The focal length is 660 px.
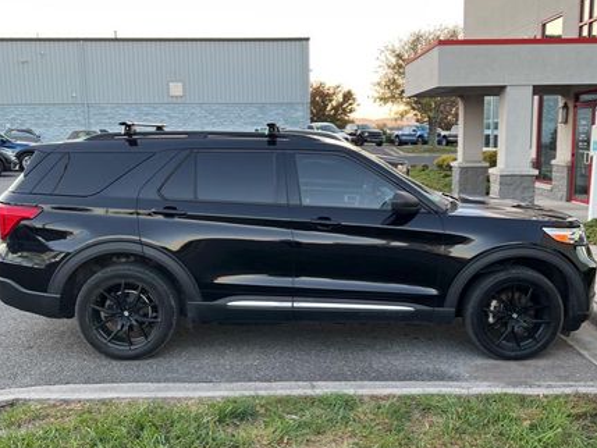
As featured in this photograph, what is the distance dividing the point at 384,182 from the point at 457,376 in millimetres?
1534

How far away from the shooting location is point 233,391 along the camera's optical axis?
4257 mm

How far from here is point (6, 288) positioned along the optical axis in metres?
5.17

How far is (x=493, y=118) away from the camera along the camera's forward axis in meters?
34.8

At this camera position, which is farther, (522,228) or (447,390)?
(522,228)

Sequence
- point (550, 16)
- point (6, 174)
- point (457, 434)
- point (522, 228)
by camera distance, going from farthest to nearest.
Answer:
1. point (6, 174)
2. point (550, 16)
3. point (522, 228)
4. point (457, 434)

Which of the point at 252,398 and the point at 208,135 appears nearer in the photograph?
the point at 252,398

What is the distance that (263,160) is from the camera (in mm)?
5155

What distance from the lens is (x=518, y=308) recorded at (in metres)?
5.08

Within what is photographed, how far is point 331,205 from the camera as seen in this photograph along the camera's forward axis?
198 inches

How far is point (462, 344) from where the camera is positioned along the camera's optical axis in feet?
17.9

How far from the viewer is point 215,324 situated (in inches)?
234

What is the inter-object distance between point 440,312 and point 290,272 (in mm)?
1183

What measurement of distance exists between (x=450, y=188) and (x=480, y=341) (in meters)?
11.8

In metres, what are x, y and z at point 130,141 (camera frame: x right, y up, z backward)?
(-1.32, 0.65, -5.27)

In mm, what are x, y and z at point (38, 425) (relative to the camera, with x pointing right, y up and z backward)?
(-1475, -1142, -3790)

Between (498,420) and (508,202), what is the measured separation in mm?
2691

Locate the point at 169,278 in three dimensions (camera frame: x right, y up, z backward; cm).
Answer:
(-98, -42, -508)

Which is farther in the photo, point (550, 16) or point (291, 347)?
point (550, 16)

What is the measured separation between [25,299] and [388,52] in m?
49.7

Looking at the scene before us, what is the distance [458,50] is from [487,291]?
862 centimetres

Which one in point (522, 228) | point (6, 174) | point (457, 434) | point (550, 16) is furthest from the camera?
point (6, 174)

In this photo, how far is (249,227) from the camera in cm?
499
